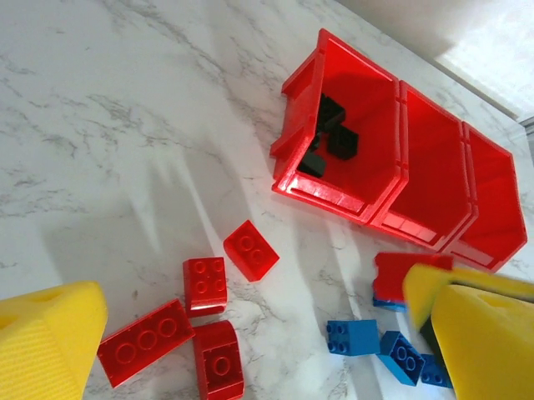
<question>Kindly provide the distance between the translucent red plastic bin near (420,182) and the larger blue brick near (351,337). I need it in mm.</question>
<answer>Looks like 254 millimetres.</answer>
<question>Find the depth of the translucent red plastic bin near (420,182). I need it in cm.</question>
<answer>It's roughly 45.8 centimetres from the lens.</answer>
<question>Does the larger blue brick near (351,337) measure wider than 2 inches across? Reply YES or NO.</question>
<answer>NO</answer>
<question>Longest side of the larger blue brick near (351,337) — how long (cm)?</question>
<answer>I make the larger blue brick near (351,337) about 5.0 centimetres.</answer>
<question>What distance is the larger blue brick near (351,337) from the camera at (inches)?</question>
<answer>Its depth is about 12.2 inches.</answer>
